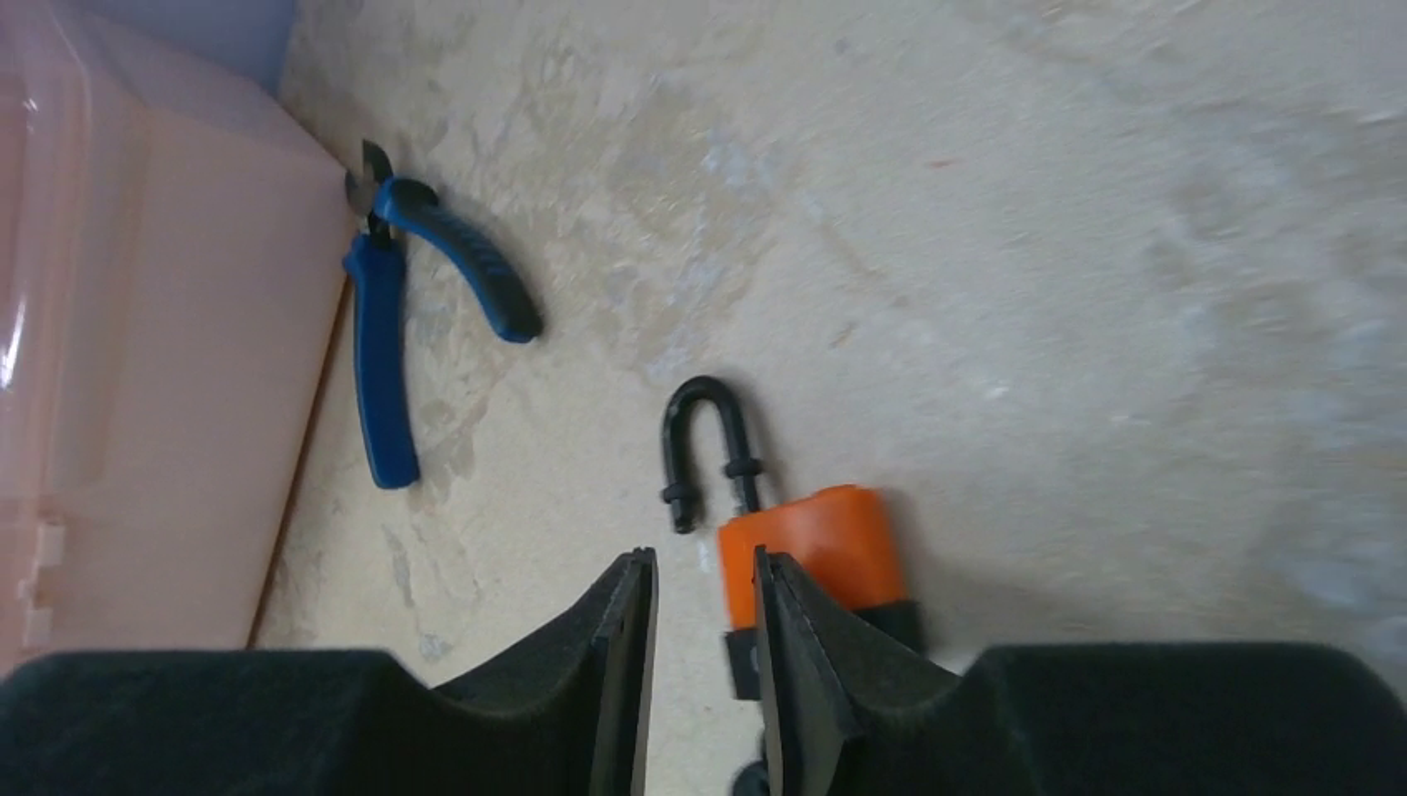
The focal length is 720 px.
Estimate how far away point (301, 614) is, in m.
0.389
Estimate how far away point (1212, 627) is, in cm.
12.5
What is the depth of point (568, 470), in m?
0.243
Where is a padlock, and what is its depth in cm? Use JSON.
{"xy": [828, 529], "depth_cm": 15.6}
